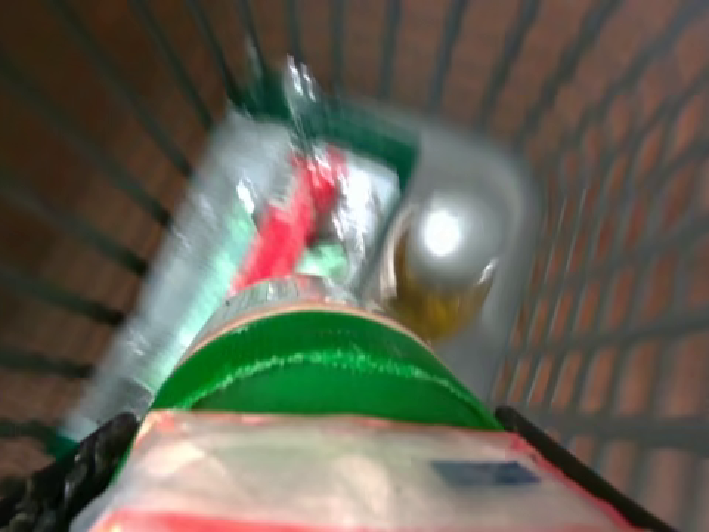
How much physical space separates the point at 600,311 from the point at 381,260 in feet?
0.469

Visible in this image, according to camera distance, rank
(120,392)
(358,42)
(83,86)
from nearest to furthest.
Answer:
(83,86)
(120,392)
(358,42)

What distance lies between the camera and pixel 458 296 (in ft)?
1.048

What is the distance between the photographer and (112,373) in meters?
0.276

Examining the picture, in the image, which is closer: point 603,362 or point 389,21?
point 603,362

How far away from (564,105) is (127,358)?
296mm

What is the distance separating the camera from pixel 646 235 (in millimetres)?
200

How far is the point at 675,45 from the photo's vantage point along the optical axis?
8.36 inches

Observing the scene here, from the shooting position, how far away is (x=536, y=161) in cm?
32.7

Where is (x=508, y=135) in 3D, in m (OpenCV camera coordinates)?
(0.103, -0.088, 0.331)

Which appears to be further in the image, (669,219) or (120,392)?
(120,392)

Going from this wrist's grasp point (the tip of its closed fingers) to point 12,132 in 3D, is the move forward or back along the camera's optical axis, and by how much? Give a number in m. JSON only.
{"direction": "forward", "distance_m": 0.090}

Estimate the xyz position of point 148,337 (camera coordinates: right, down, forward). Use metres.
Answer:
(-0.125, 0.043, 0.281)

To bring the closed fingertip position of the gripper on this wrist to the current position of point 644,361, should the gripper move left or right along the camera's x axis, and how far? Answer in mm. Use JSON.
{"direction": "right", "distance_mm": 110}

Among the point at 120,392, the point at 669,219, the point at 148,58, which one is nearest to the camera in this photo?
the point at 669,219

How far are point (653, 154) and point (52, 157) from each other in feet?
0.876

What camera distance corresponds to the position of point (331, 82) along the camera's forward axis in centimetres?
34.6

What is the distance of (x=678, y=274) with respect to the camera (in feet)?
0.573

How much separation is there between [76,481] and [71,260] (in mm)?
211

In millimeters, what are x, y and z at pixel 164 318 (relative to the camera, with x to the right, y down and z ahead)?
(-116, 32, 285)

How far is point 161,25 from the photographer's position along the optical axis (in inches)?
9.91

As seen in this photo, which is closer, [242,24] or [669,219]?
[669,219]

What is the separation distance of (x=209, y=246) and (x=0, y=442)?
0.505 ft

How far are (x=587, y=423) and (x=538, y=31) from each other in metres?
0.198

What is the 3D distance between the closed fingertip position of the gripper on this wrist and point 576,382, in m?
0.154

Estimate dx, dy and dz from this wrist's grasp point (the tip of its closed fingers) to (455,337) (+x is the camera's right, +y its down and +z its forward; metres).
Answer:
(0.072, 0.012, 0.219)

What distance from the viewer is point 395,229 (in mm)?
333
